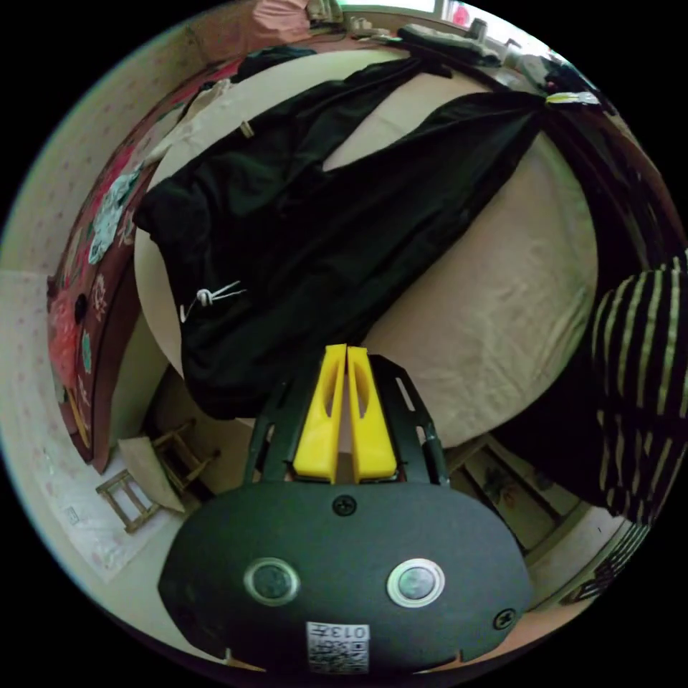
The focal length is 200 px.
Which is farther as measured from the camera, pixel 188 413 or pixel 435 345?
pixel 188 413

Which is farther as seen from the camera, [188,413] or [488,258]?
[188,413]

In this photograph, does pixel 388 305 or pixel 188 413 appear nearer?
pixel 388 305

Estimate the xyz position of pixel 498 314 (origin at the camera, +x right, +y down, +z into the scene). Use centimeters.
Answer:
(22.1, -5.0, 24.4)

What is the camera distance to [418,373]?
261 mm

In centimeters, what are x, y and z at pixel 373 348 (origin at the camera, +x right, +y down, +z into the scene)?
(3.5, -0.1, 26.5)

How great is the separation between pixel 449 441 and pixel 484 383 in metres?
0.103

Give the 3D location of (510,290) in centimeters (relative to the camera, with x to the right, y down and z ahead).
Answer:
(24.7, -8.8, 23.8)

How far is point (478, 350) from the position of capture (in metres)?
0.251

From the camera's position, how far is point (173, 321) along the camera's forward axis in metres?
0.280

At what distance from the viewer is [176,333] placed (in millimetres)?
282

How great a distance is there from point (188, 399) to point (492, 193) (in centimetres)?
186.2

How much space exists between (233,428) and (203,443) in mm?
387

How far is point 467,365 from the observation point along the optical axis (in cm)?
25.4

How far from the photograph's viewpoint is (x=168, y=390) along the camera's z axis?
1224 mm

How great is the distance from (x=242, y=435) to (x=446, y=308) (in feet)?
4.807

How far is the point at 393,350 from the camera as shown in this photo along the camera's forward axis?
0.860 feet

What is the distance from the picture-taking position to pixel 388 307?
251mm

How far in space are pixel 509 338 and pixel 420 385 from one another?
16.0 centimetres

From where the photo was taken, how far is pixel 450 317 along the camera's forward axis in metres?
0.251

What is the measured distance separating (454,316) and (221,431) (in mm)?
1587
